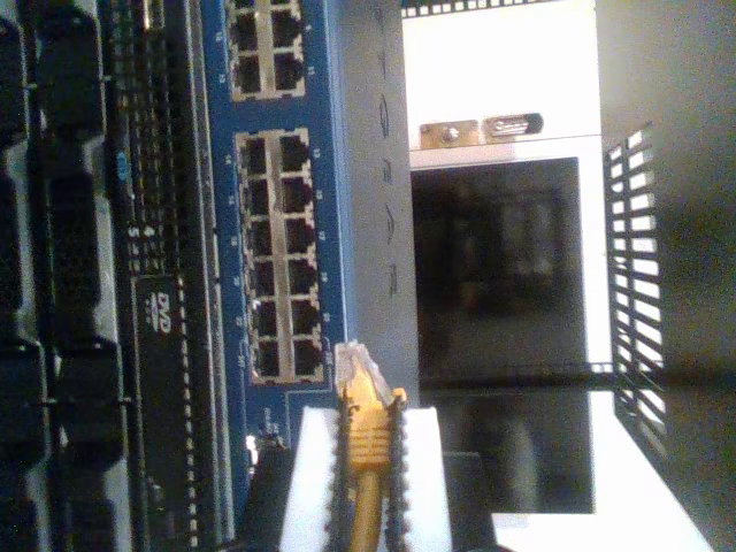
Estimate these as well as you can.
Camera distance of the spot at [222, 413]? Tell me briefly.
It's roughly 23.6 centimeters from the lens.

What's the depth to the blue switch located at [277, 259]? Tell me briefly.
About 23.6 centimeters from the camera.

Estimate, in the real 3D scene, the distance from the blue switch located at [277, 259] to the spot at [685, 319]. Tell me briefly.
I'd say 24.0 centimeters.

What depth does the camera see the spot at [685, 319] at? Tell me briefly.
Roughly 37.1 centimeters from the viewpoint.

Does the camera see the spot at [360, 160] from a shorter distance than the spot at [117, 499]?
No

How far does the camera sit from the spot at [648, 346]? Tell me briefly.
It's 46.5 centimeters away.

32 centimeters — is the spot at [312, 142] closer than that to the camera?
Yes

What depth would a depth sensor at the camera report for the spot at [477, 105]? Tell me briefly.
Around 89.6 centimeters.

